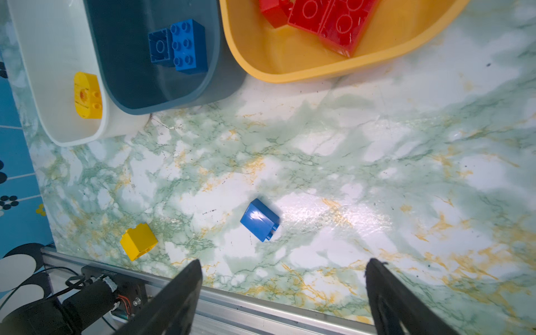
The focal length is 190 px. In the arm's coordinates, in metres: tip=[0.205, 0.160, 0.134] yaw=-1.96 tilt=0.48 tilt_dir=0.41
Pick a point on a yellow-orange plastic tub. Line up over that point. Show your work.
Yellow-orange plastic tub: at (281, 55)
Spot straight below the gripper: (319, 195)
Gap right in the image ≈ -0.041 m
Gap up in the image ≈ 0.141 m
Image right, in the arm's axes = (cos(yaw), sin(yaw)) = (cos(-1.96), sin(-1.96)) = (-0.379, -0.925)
Image up, in the arm's axes = (-sin(yaw), cos(yaw)) = (0.925, -0.379)
Move = gap right × image right + gap up × image up = -0.041 × (-0.379, -0.925) + 0.141 × (0.925, -0.379) = (0.146, -0.016) m
Target = tip + move = (0.205, 0.160) + (0.146, -0.016) = (0.351, 0.144) m
Distance to move = √(0.146² + (-0.016)²) = 0.147 m
Lined up before moving (within 0.02 m)? 0.147 ≥ 0.02, so no
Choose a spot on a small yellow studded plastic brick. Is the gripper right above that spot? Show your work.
Small yellow studded plastic brick: at (138, 240)
Spot straight below the gripper: (319, 195)
Gap right in the image ≈ -0.289 m
Gap up in the image ≈ -0.095 m
Image right, in the arm's axes = (cos(yaw), sin(yaw)) = (cos(-1.96), sin(-1.96)) = (-0.379, -0.925)
Image up, in the arm's axes = (-sin(yaw), cos(yaw)) = (0.925, -0.379)
Move = gap right × image right + gap up × image up = -0.289 × (-0.379, -0.925) + (-0.095) × (0.925, -0.379) = (0.022, 0.303) m
Target = tip + move = (0.205, 0.160) + (0.022, 0.303) = (0.227, 0.463) m
Distance to move = √(0.022² + 0.303²) = 0.304 m
Lined up (within 0.02 m)? 0.304 ≥ 0.02, so no
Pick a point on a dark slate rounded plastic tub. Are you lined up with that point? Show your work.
Dark slate rounded plastic tub: at (146, 87)
Spot straight below the gripper: (319, 195)
Gap right in the image ≈ -0.221 m
Gap up in the image ≈ 0.121 m
Image right, in the arm's axes = (cos(yaw), sin(yaw)) = (cos(-1.96), sin(-1.96)) = (-0.379, -0.925)
Image up, in the arm's axes = (-sin(yaw), cos(yaw)) = (0.925, -0.379)
Move = gap right × image right + gap up × image up = -0.221 × (-0.379, -0.925) + 0.121 × (0.925, -0.379) = (0.196, 0.159) m
Target = tip + move = (0.205, 0.160) + (0.196, 0.159) = (0.401, 0.319) m
Distance to move = √(0.196² + 0.159²) = 0.252 m
Lined up (within 0.02 m)? 0.252 ≥ 0.02, so no
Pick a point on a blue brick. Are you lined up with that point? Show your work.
Blue brick: at (187, 30)
Spot straight below the gripper: (319, 195)
Gap right in the image ≈ -0.146 m
Gap up in the image ≈ 0.172 m
Image right, in the arm's axes = (cos(yaw), sin(yaw)) = (cos(-1.96), sin(-1.96)) = (-0.379, -0.925)
Image up, in the arm's axes = (-sin(yaw), cos(yaw)) = (0.925, -0.379)
Move = gap right × image right + gap up × image up = -0.146 × (-0.379, -0.925) + 0.172 × (0.925, -0.379) = (0.214, 0.070) m
Target = tip + move = (0.205, 0.160) + (0.214, 0.070) = (0.419, 0.230) m
Distance to move = √(0.214² + 0.070²) = 0.225 m
Lined up (within 0.02 m)? 0.225 ≥ 0.02, so no
